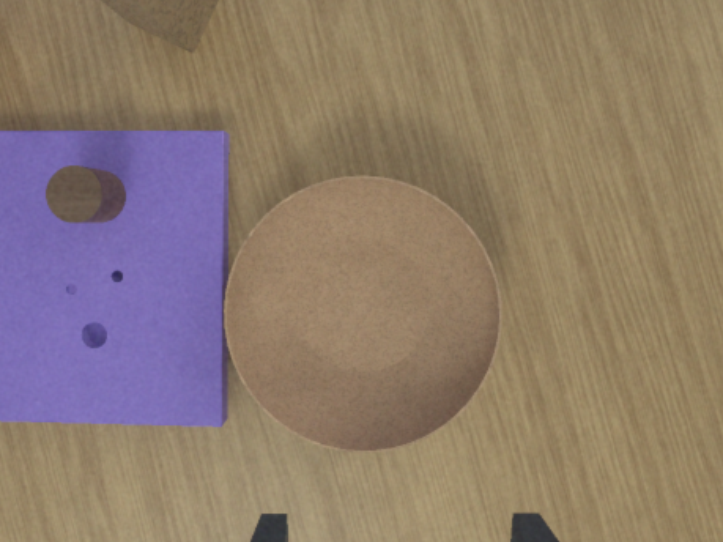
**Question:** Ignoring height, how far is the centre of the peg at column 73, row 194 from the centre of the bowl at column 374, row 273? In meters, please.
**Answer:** 0.144 m.

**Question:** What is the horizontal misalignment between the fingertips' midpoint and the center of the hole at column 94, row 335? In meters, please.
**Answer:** 0.147 m.

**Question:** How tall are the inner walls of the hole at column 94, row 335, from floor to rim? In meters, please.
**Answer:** 0.009 m.

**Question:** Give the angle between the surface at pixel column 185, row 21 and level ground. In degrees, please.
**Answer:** 90°.

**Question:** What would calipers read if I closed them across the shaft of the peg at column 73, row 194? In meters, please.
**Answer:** 0.027 m.

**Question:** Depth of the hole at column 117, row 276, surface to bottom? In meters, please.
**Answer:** 0.009 m.

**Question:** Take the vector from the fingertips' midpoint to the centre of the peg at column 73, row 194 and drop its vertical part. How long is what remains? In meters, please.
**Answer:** 0.155 m.

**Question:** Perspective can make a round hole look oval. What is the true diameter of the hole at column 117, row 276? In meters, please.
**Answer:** 0.006 m.

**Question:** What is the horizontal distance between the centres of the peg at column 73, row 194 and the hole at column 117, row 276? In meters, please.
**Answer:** 0.042 m.

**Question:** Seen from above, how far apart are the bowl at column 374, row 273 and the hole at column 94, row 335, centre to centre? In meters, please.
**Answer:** 0.137 m.

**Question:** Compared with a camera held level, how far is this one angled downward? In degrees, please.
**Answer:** 86°.

